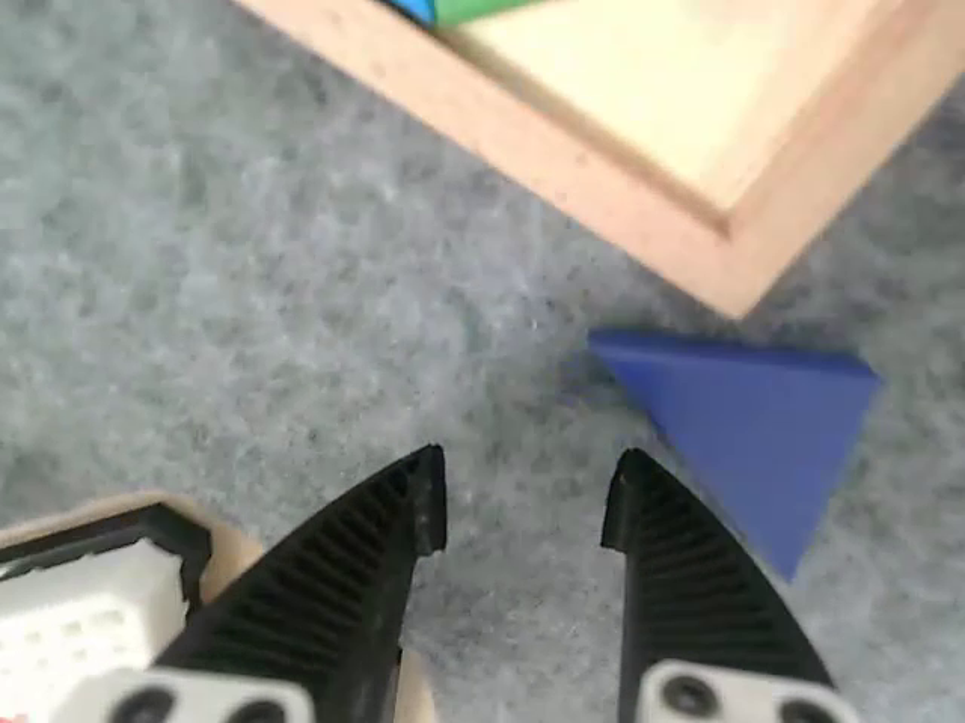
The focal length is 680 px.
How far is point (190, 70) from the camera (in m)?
0.108
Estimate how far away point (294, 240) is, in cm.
12.2
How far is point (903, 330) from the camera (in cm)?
12.5
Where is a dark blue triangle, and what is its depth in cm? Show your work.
Location: (750, 424)
Edges: (685, 460), (819, 353)
Size in pixels = sqrt((819 - 685)^2 + (460 - 353)^2) = 171 px
Physical size ≈ 3.2 cm
Distance from the camera = focal length * physical size / size in pixels = 680 * 3.2 / 171 = 12.7 cm
